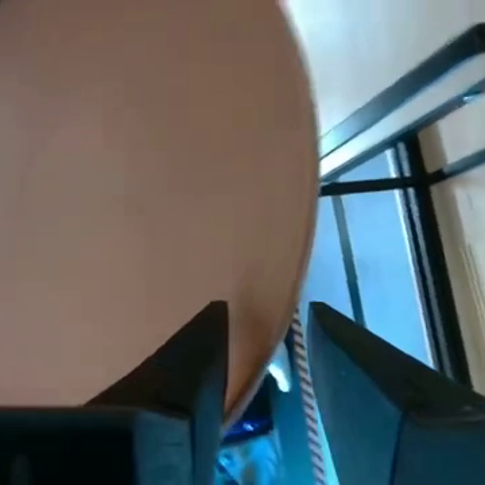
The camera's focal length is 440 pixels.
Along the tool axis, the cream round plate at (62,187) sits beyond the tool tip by 0.043 m.
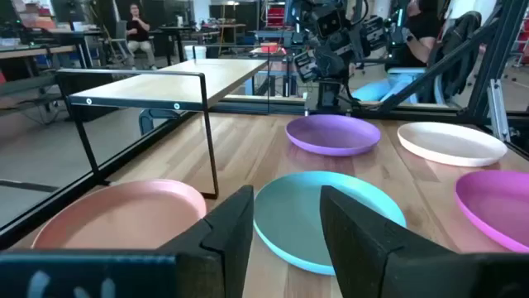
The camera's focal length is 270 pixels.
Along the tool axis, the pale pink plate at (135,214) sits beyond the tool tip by 0.214 m.
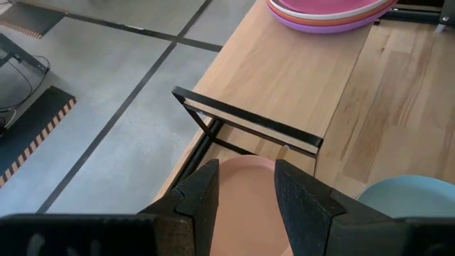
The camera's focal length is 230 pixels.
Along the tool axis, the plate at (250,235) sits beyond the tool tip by 0.191 m.
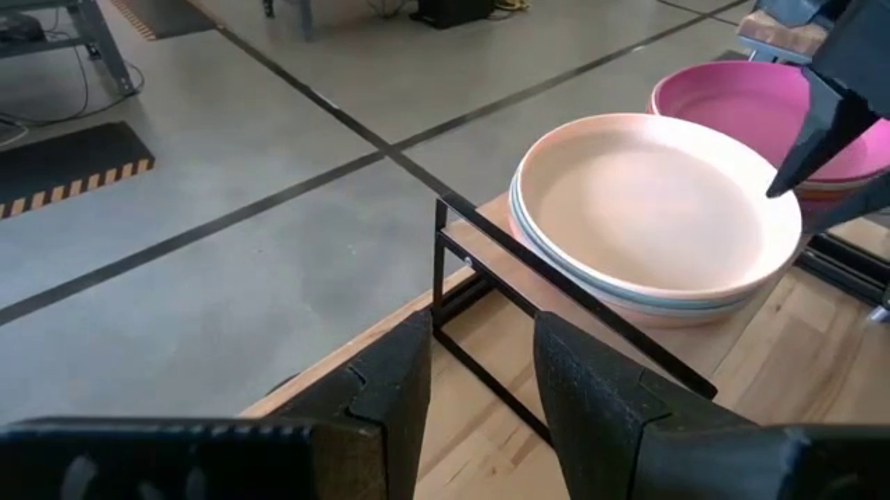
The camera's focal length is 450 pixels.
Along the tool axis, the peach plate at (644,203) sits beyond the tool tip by 0.237 m.
